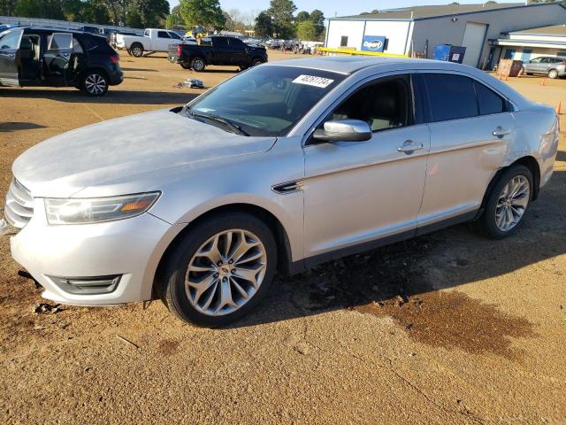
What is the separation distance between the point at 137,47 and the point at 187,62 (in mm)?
10721

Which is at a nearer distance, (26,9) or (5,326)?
(5,326)

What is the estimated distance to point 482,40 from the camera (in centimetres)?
4697

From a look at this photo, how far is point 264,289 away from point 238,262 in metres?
0.32

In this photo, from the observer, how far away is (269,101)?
3650 mm

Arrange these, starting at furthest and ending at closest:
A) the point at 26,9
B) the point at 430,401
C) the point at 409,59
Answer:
1. the point at 26,9
2. the point at 409,59
3. the point at 430,401

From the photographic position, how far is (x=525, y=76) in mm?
39188

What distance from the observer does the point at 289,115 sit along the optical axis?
3.34 metres

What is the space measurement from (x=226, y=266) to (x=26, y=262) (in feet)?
3.82

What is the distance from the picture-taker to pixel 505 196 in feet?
15.2

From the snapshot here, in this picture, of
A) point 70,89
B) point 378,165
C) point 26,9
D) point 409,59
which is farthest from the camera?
point 26,9

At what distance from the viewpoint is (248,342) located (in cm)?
295

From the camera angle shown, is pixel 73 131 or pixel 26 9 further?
pixel 26 9

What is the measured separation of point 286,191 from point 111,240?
43.8 inches

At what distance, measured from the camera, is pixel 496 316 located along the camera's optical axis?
11.2 feet

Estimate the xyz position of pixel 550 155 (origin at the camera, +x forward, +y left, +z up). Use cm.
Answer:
(488, -283, 60)

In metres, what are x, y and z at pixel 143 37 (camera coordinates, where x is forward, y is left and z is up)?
(32.59, 9.84, 12.34)

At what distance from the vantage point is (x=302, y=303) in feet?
11.2

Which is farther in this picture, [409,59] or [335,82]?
[409,59]

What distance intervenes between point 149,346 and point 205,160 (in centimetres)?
120

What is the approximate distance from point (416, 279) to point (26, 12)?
90.1 meters

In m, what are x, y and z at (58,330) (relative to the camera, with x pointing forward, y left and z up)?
(2.92, 1.42, -0.75)

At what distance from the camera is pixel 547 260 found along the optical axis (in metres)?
4.39
